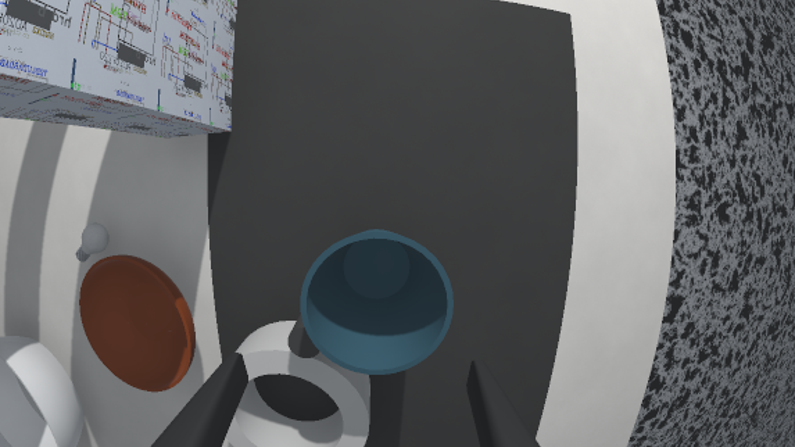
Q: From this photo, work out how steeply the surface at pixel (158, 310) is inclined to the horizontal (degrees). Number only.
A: 0
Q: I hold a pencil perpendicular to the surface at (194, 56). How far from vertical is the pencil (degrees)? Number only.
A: 90
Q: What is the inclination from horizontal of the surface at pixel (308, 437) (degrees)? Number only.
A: 90
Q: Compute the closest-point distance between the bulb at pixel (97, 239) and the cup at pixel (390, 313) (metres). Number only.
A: 0.188
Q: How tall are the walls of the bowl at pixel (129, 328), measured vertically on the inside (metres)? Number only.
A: 0.033
